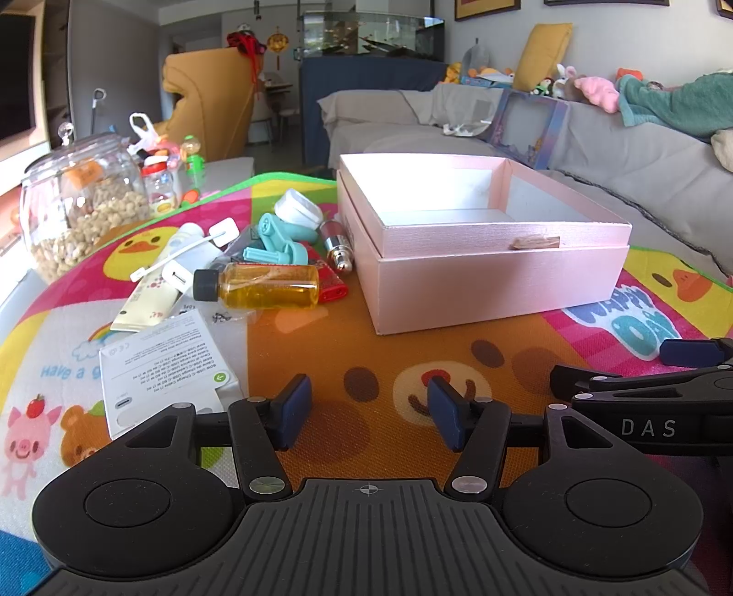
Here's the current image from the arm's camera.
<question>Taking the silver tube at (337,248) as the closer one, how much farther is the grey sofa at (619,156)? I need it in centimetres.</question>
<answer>About 48.9 cm.</answer>
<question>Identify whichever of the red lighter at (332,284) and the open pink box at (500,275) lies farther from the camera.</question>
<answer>The red lighter.</answer>
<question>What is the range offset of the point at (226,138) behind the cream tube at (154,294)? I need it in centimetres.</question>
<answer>About 159.8 cm.</answer>
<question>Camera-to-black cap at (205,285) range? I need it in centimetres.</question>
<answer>About 19.3 cm.</answer>
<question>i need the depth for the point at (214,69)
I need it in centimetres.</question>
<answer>About 140.1 cm.</answer>
